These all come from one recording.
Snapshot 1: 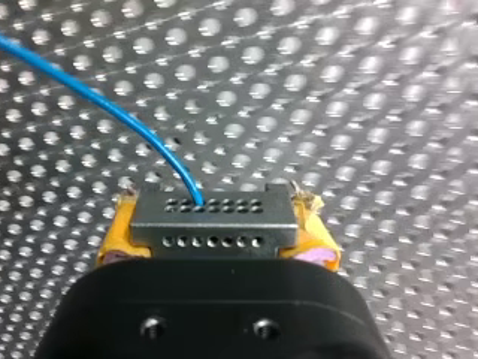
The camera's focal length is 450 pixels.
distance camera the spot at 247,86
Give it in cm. 25.8 cm.
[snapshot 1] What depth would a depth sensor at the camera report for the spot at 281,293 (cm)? 8.0 cm.
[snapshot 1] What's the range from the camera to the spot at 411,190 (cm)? 27.1 cm.
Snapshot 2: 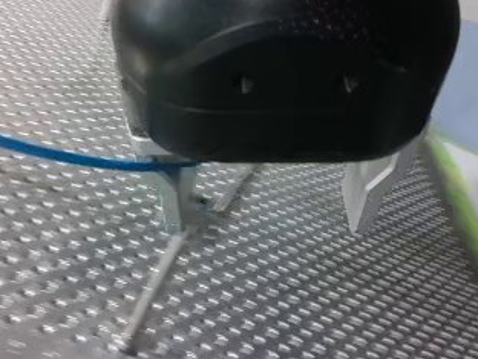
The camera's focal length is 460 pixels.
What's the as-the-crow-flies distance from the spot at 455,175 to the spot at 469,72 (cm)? 47.0 cm.
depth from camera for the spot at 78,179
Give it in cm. 38.4 cm.
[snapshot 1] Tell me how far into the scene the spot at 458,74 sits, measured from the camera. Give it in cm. 24.1 cm.
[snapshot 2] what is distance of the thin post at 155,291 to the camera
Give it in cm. 32.9 cm.
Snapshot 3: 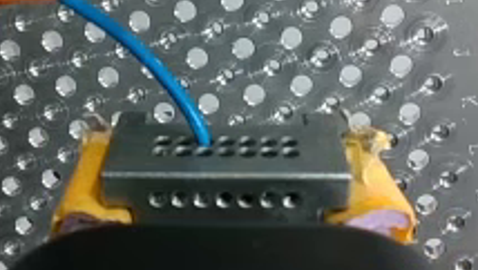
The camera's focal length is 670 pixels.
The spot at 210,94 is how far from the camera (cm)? 28.2 cm.
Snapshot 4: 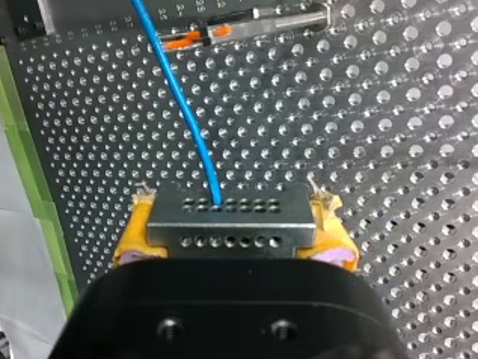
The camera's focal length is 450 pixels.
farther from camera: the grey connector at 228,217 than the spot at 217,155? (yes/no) No.
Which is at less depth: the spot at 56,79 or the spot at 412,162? The spot at 412,162.
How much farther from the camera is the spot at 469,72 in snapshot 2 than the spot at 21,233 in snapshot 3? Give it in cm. 80.4 cm.
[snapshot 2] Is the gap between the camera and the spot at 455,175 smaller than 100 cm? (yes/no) Yes.
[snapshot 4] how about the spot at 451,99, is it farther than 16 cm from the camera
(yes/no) Yes.
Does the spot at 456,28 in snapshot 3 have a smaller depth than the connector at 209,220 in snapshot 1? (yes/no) No.
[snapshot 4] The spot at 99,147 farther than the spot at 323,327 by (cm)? 41.9 cm.
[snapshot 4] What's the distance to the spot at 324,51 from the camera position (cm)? 33.5 cm.
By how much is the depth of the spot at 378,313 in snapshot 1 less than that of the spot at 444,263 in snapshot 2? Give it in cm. 22.1 cm.
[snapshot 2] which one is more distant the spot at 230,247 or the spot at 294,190 The spot at 294,190.
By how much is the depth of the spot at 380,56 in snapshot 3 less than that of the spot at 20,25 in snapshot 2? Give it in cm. 27.3 cm.
